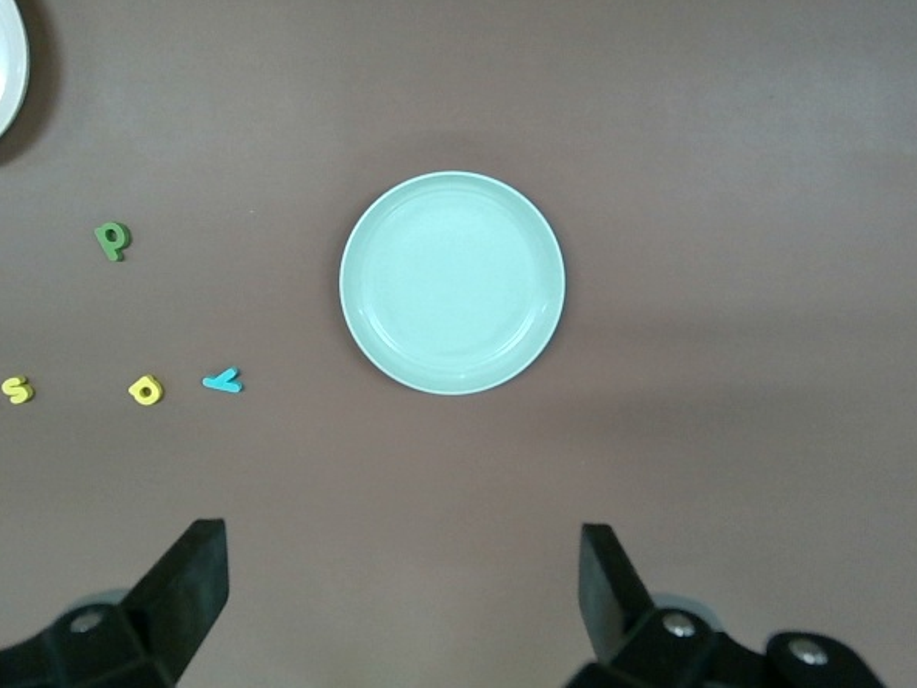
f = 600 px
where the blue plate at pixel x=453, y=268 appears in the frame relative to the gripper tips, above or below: above
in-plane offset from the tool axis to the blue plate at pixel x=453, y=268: right by 1.9cm and up by 6.0cm
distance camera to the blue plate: 54.8cm
